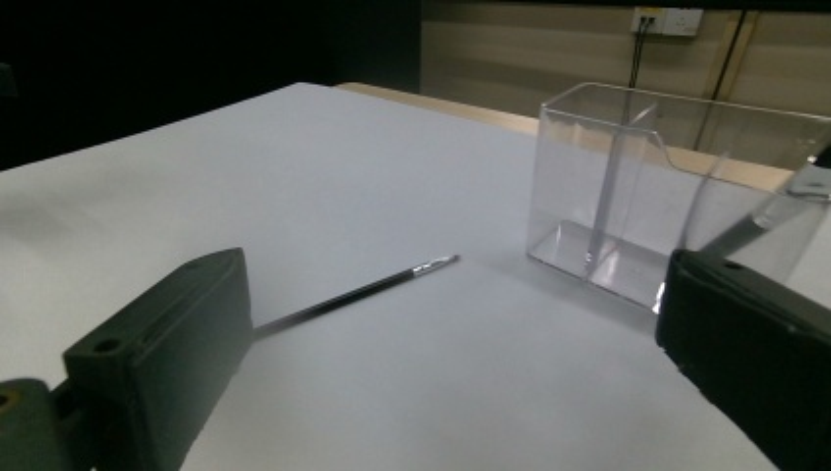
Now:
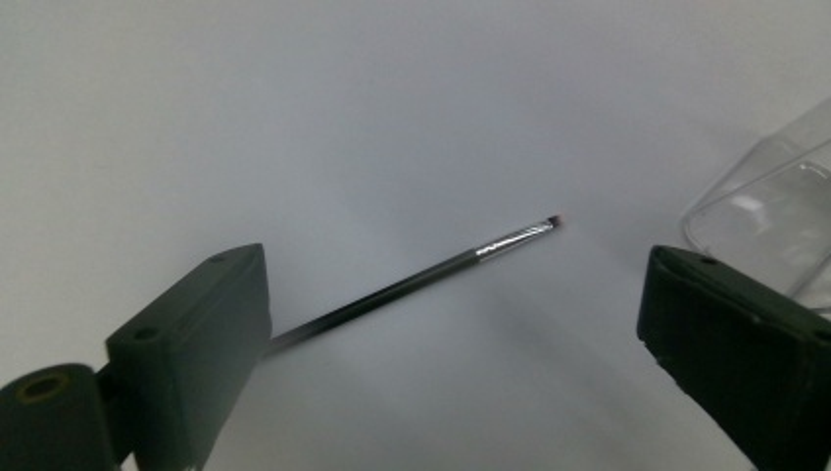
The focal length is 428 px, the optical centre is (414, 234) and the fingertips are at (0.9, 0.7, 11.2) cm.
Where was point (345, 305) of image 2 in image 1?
[320, 302]
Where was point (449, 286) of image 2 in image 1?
[396, 291]
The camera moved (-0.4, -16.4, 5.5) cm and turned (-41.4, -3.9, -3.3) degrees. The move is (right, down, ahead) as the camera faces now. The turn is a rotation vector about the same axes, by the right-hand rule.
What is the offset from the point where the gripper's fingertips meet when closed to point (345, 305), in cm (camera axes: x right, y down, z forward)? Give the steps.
Match in image 1: (320, 302)
Lens distortion: small
Without the rotation = (320, 302) rotated by (41.4, 3.9, 3.3) degrees = (344, -42)
Disparity in y = -42 - 305 = -347 px
Pixels from centre = -42 - 234 = -276 px
Depth = (focal length * move down - pixels from centre * move ahead) / disparity = (428 * (-16.4) - (-276) * 5.5) / (-347) = (-7019.2 - (-1518)) / (-347) = -5501.2 / (-347) = 15.9 cm
Right of the camera = (x - centre x) * depth / focal length = (345 - 414) * 15.9 / 428 = -2.6 cm
Down from the camera = (y - centre y) * depth / focal length = (305 - 234) * 15.9 / 428 = 2.6 cm
From the fingertips = (right, down, depth) - fingertips = (-2.6, 2.6, 15.9) - (0.9, 0.7, 11.2) = (-3.5, 1.9, 4.7) cm
Would closing now pinch that exact spot? no
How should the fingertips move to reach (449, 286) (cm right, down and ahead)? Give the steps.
Match in image 1: (396, 291)
Lens distortion: small
Without the rotation = (396, 291) rotated by (41.4, 3.9, 3.3) degrees = (433, -53)
Disparity in y = -53 - 286 = -339 px
Pixels from centre = -53 - 234 = -287 px
Depth = (focal length * move down - pixels from centre * move ahead) / disparity = (428 * (-16.4) - (-287) * 5.5) / (-339) = (-7019.2 - (-1578.5)) / (-339) = -5440.7 / (-339) = 16.0 cm
Right of the camera = (x - centre x) * depth / focal length = (449 - 414) * 16.0 / 428 = 1.3 cm
Down from the camera = (y - centre y) * depth / focal length = (286 - 234) * 16.0 / 428 = 1.9 cm
From the fingertips = (right, down, depth) - fingertips = (1.3, 1.9, 16.0) - (0.9, 0.7, 11.2) = (0.4, 1.2, 4.8) cm
Would closing now pinch that exact spot? no
